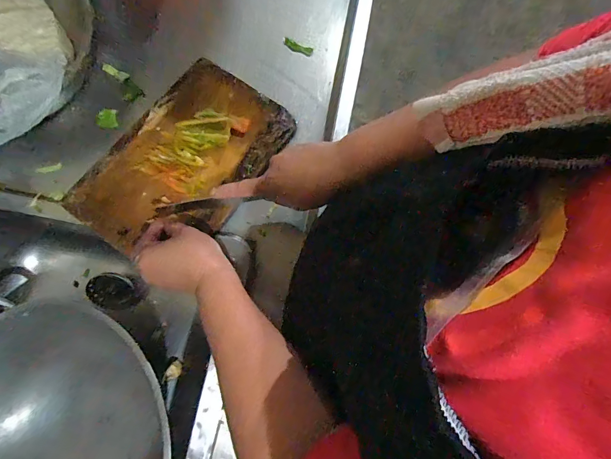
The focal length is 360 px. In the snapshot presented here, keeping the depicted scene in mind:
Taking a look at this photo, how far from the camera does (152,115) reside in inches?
20.80

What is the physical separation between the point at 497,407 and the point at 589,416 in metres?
0.031

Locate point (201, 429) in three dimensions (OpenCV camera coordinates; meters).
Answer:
(-0.135, 0.257, 0.458)

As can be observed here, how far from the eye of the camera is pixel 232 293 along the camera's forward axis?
391mm

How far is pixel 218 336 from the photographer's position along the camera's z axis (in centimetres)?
36.8

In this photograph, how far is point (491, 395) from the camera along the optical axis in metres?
0.151

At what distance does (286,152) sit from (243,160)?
13.0 cm

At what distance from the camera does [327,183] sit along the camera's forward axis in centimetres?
40.0

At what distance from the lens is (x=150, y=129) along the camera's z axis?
0.519 m

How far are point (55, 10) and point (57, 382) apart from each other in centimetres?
58.9

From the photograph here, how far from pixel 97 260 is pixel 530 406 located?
0.698 m

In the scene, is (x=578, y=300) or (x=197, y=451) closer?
(x=578, y=300)

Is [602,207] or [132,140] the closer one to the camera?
[602,207]

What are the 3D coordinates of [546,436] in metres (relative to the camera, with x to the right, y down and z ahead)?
(0.089, 0.077, 0.132)

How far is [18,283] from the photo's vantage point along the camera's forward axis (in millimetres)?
632

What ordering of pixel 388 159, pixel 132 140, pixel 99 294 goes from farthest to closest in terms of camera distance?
1. pixel 99 294
2. pixel 132 140
3. pixel 388 159

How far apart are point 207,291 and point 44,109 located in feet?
1.092

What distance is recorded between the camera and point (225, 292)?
1.285 feet

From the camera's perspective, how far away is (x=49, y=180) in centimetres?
51.2

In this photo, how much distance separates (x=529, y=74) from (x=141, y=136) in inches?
18.90

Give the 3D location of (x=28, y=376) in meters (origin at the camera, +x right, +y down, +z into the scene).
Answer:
(-0.457, 0.242, 0.586)

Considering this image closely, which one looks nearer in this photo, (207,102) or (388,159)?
(388,159)

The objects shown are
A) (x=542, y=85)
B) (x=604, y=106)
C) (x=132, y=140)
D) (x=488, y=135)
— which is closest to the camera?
(x=604, y=106)
